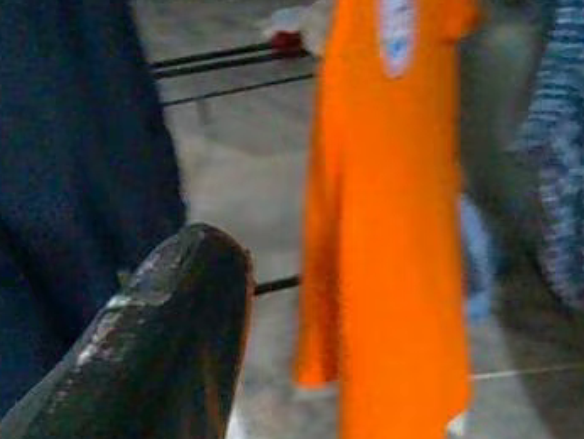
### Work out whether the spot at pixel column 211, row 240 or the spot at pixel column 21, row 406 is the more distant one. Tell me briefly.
My answer is the spot at pixel column 211, row 240.

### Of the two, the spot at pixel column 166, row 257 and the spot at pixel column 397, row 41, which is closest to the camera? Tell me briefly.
The spot at pixel column 166, row 257 sits closer.

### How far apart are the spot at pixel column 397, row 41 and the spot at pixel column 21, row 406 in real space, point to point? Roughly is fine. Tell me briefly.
My estimate is 40 centimetres.

